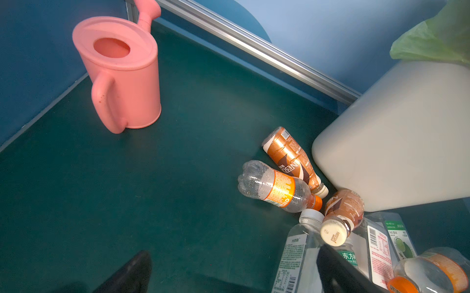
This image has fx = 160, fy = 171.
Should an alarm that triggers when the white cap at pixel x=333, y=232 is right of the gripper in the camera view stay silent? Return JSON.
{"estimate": "no"}
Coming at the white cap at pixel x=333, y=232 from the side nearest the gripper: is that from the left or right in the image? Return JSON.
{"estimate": "left"}
